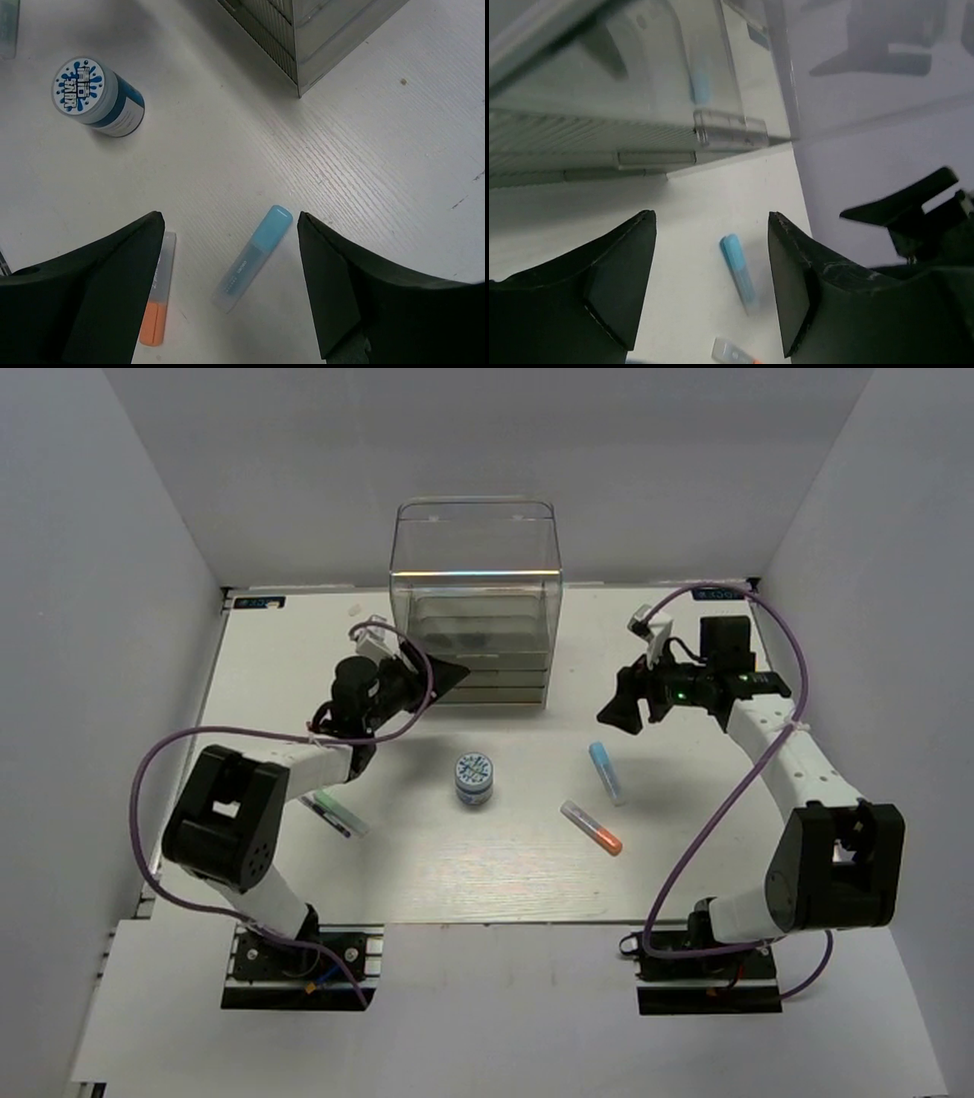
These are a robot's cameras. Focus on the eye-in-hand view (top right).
<question>depth from camera for the surface at (x=511, y=251)
Answer in cm. Number only.</question>
<answer>21.1</answer>
<question>More than 40 cm between the camera and the surface at (x=973, y=127)? Write 1 for yes and 0 for no.</question>
<answer>1</answer>
<question>Camera-to-surface at (x=549, y=180) range, in cm? Number only.</question>
<answer>23.1</answer>
